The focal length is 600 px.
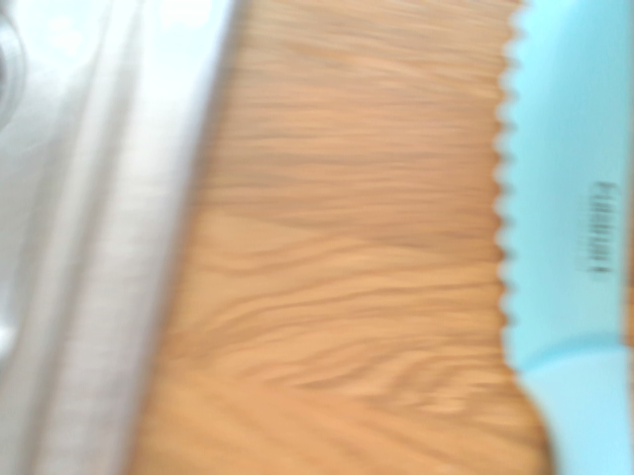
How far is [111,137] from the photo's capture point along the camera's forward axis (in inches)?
7.29

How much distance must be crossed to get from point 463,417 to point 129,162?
0.419ft

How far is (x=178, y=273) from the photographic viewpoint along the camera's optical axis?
184mm

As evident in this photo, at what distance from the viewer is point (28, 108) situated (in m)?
0.184

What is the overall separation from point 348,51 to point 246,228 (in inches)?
2.48

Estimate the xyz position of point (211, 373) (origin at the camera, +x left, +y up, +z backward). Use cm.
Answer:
(3.2, -4.3, -18.3)

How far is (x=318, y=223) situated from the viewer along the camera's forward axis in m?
0.185

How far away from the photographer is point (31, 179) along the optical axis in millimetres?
184

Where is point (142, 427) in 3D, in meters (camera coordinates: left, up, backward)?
(0.053, -0.059, -0.182)

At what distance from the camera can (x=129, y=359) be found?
183 millimetres

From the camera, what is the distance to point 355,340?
0.183 metres

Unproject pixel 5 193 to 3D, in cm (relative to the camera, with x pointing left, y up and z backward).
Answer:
(9.5, 1.2, -18.3)

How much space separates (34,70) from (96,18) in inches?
0.98

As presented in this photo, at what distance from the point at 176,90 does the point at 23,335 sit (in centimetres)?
8.8

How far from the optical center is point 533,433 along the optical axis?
0.183m

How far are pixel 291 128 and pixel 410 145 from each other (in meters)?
0.037

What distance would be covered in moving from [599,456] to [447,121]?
4.25 inches

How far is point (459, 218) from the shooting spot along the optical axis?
18.4 centimetres
